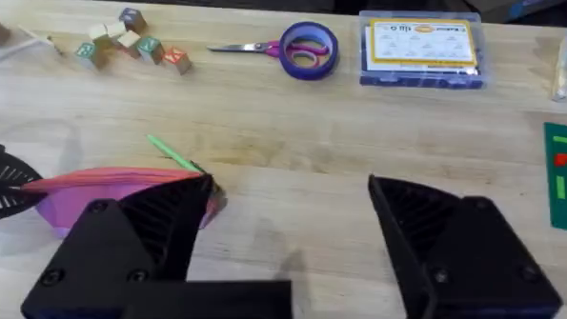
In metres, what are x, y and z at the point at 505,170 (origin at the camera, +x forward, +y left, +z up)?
(0.488, -0.312, -0.016)

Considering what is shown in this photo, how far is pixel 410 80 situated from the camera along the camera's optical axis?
0.538 m

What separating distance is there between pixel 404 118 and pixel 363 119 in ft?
0.204

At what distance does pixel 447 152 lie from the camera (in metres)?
0.504

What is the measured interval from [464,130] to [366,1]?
1244mm

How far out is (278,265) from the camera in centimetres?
45.2

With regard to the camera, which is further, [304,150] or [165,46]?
[165,46]

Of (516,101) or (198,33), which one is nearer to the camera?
(516,101)

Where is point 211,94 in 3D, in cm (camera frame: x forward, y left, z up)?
(56.9, 11.8, 10.6)

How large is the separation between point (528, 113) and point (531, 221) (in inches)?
6.74

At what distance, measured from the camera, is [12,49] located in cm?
62.9

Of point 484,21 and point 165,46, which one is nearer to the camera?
point 165,46

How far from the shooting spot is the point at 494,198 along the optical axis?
0.472 meters

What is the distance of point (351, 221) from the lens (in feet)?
1.542

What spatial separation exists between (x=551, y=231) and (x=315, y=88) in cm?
37.9

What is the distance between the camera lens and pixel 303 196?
0.488 meters

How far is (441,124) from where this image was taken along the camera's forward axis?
524 mm
